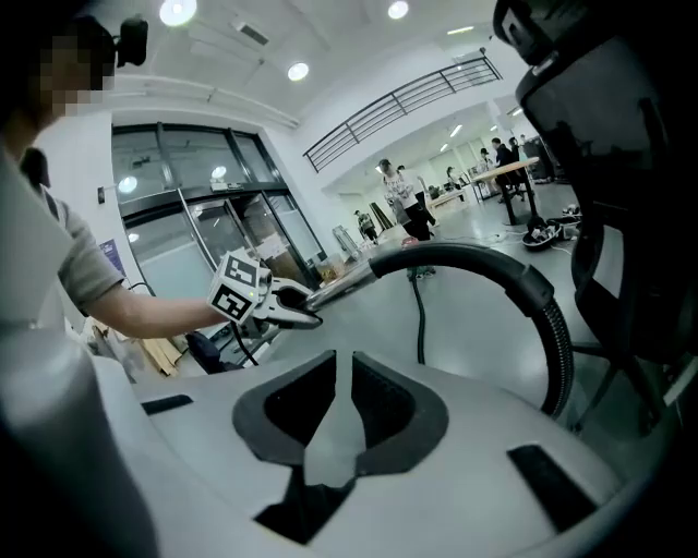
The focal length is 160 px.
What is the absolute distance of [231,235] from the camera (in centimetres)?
241.1

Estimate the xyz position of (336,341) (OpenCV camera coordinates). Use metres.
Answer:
(-0.076, 0.717, 1.643)

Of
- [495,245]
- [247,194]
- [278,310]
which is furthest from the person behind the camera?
[247,194]

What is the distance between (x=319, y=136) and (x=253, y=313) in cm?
579.5

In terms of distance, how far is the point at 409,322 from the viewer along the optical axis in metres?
1.35

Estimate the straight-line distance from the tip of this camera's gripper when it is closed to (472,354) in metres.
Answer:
1.08

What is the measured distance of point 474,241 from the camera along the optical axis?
188.2cm

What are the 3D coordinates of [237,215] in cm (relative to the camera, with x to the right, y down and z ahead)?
(-190.9, -103.5, 257.7)

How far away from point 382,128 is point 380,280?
4102 millimetres

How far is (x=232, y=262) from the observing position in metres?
0.23

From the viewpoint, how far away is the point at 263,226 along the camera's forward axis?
3.03 meters

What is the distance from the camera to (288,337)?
2.27 meters

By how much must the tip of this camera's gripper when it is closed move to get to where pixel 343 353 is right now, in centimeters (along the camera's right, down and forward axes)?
(0.0, 68.5, 131.1)

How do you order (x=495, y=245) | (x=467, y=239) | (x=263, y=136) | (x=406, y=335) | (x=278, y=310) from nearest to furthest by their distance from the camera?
(x=278, y=310)
(x=406, y=335)
(x=495, y=245)
(x=467, y=239)
(x=263, y=136)

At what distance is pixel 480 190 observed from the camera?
334.6 cm

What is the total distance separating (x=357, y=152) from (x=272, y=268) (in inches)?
152.51

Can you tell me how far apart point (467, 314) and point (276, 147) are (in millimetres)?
5173

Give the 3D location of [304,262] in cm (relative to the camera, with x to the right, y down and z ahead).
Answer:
(-85.6, -23.8, 356.8)

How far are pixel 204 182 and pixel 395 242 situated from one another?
14.833 feet

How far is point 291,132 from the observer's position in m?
4.31

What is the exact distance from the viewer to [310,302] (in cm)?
30.6

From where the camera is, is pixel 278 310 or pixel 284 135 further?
pixel 284 135

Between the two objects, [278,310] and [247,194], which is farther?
[247,194]

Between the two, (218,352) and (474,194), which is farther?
(474,194)

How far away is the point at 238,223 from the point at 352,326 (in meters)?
2.52

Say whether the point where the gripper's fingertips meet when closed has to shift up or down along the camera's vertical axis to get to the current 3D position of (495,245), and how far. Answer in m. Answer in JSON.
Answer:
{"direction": "up", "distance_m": 0.368}

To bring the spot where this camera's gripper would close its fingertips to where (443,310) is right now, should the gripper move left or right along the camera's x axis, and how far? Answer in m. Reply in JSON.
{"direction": "right", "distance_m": 0.833}
